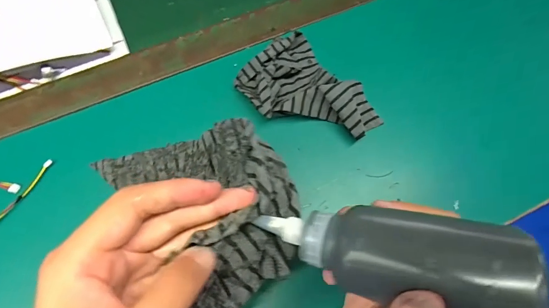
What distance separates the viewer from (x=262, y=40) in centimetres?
39.5

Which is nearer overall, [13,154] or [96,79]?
[13,154]

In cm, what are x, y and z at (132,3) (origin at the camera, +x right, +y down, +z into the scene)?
(-18.6, -19.7, 42.2)

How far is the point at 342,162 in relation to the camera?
0.351m

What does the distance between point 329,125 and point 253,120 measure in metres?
0.086

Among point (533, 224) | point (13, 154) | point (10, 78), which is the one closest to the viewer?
point (13, 154)

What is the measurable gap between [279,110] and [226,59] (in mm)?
103

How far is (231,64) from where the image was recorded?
38.3 cm

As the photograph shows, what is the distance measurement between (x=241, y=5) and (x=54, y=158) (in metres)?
0.299

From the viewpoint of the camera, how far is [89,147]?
34.9 cm

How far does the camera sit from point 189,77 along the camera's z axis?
0.378 meters

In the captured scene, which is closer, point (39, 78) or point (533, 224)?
point (39, 78)

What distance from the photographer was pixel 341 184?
13.87 inches

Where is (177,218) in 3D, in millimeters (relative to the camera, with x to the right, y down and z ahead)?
(-53, 35, 176)

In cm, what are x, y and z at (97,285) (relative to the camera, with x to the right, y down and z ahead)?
(-8.0, 6.0, 14.6)

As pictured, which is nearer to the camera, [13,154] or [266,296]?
[266,296]

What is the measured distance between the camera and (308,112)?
13.72 inches

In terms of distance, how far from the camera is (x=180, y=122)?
37.3 centimetres

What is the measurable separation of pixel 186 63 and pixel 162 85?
1.51 inches

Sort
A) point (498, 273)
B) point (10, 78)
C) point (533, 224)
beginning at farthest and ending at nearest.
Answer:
point (533, 224) → point (10, 78) → point (498, 273)

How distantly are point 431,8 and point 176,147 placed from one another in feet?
2.169

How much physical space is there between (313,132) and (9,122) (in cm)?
33.1

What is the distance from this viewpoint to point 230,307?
206mm
